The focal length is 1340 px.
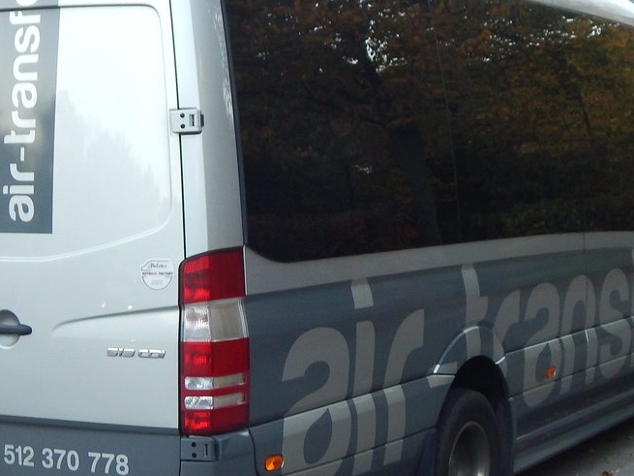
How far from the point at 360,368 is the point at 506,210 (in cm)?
148

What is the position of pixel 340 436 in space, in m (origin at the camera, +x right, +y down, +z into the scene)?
(0.09, 0.73, 4.96)

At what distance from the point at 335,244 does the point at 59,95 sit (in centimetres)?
114

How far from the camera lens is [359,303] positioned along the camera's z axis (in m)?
5.04

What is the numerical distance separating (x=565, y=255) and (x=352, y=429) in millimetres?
2188

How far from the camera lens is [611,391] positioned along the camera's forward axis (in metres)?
7.64

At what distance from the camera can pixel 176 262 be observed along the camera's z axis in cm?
436

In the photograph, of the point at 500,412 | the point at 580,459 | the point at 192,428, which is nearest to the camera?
the point at 192,428

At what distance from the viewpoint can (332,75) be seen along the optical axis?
5.04m

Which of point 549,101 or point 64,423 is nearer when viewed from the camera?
point 64,423

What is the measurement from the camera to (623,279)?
7593 millimetres

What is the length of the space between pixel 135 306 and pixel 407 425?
4.80ft

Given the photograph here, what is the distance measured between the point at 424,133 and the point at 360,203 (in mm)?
665

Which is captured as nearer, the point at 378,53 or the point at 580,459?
the point at 378,53

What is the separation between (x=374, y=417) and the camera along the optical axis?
5164 mm

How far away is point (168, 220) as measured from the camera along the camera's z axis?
4365mm

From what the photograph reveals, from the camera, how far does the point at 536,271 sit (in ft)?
21.3

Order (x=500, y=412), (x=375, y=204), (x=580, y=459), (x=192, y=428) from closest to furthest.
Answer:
(x=192, y=428) → (x=375, y=204) → (x=500, y=412) → (x=580, y=459)

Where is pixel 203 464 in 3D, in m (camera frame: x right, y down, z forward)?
(-0.37, 0.74, 4.38)

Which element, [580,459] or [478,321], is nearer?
[478,321]

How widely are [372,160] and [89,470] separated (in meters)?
1.63

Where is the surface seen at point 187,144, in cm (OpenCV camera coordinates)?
(-42, -30, 436)

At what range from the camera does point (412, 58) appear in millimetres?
5601
